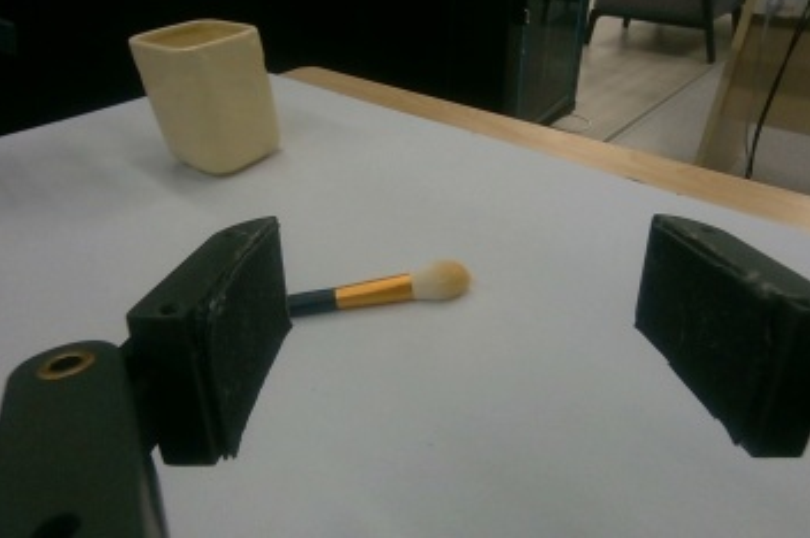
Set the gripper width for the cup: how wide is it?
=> 0.102 meters
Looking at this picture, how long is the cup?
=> 0.143 meters
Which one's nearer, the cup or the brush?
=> the brush
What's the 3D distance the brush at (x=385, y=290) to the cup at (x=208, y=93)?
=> 0.233 meters
